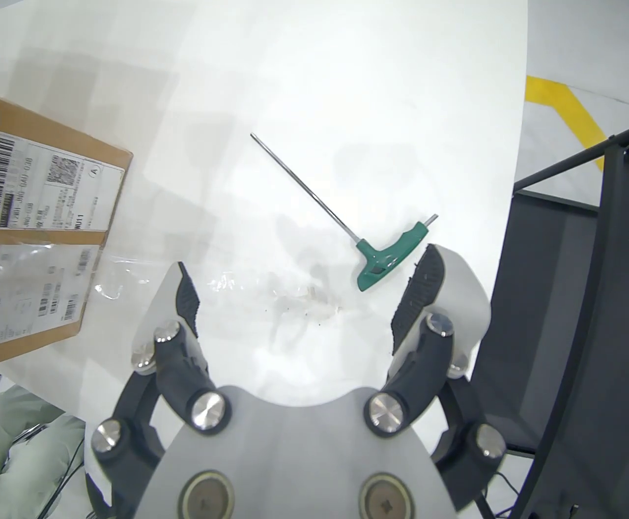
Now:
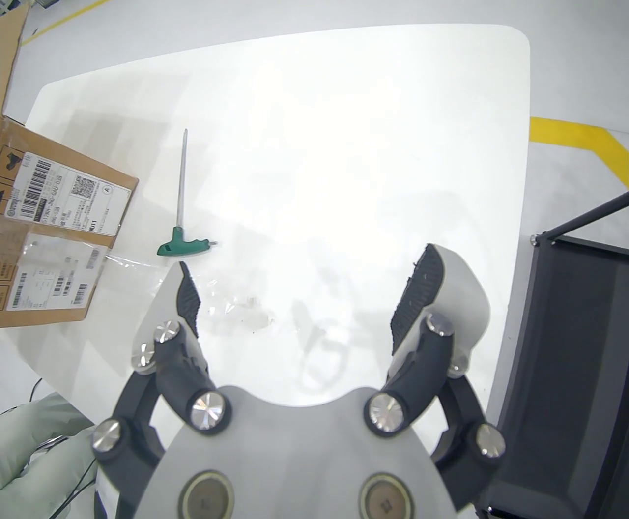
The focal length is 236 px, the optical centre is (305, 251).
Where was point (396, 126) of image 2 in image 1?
[391, 69]
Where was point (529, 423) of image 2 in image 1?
[486, 358]
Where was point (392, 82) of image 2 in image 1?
[385, 17]
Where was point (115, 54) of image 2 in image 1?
out of view
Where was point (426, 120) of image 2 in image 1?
[423, 63]
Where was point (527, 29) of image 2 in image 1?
out of view
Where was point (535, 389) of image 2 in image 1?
[491, 329]
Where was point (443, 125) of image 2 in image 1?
[440, 70]
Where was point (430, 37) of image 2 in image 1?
out of view
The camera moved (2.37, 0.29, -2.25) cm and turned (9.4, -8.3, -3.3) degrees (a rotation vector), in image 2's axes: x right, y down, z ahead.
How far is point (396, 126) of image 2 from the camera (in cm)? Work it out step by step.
In image 1: (391, 69)
Lens distortion: too large to triangulate
Depth by eye ~ 24.1 cm
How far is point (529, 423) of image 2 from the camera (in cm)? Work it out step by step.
In image 1: (486, 358)
Lens distortion: too large to triangulate
Depth by eye ~ 55.9 cm
